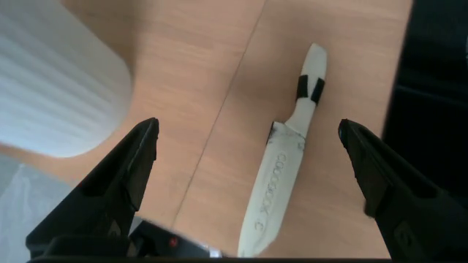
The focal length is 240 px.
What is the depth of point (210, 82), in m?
0.309
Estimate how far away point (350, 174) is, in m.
0.261
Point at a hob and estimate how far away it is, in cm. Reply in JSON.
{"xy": [435, 66], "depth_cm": 28.1}
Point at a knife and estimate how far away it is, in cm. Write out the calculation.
Pixel: (276, 188)
Opposite edges: (266, 147), (302, 158)
Size in pixels = sqrt((302 - 266)^2 + (158 - 147)^2) = 38 px
Real size: about 4.0 cm
Depth = focal length * real size / size in pixels = 240 * 4.0 / 38 = 25.3 cm
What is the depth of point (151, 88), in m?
0.316
